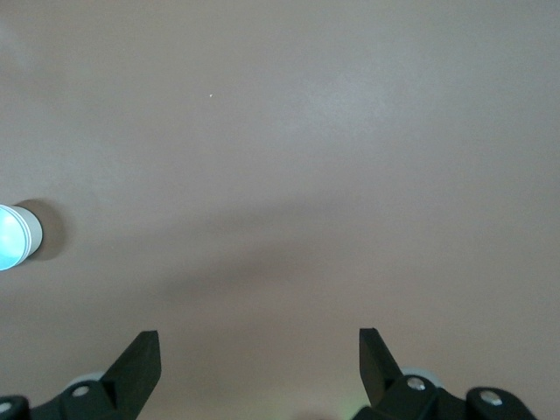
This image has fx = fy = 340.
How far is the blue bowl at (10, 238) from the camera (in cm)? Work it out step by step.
Real span ≈ 10.2 cm
Opposite edges: (21, 207), (21, 262)
Span in the image = 262 - 207 = 55 px
Distance = focal length × real span / span in the image = 340 × 10.2 / 55 = 63.1 cm
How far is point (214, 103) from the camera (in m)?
0.598
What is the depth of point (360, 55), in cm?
57.0
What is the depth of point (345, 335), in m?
0.657
